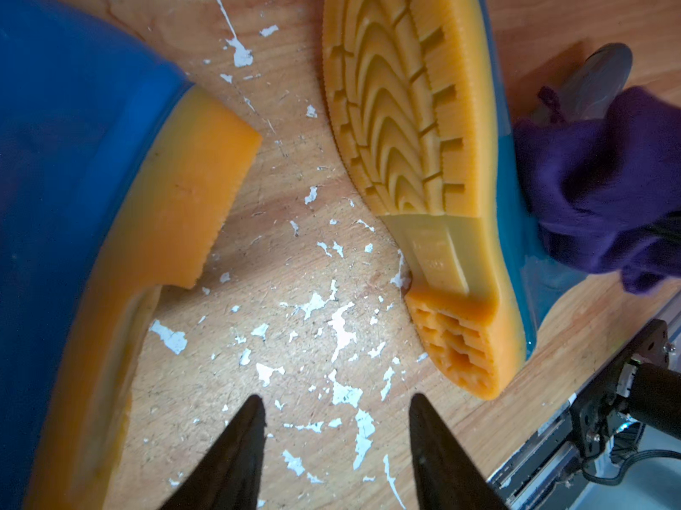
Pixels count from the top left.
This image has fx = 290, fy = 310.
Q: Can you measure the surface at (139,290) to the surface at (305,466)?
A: 15.5 cm.
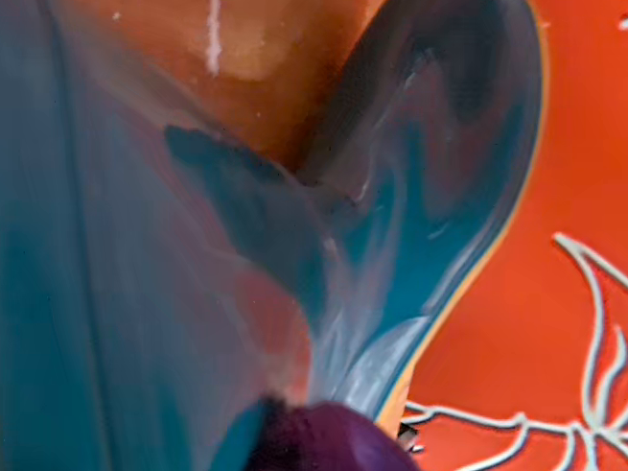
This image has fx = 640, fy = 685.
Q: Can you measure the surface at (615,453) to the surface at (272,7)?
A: 52.1 cm.
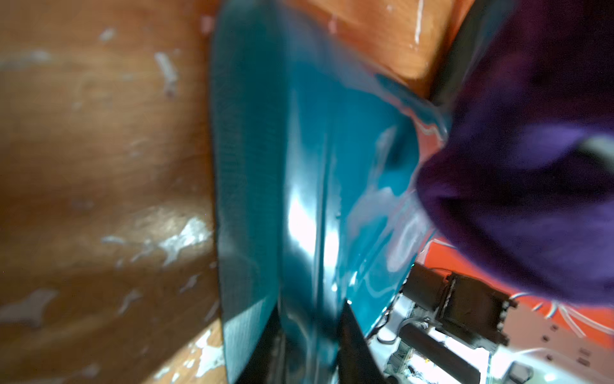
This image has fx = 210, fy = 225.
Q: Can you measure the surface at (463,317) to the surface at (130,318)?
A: 37.5 cm.
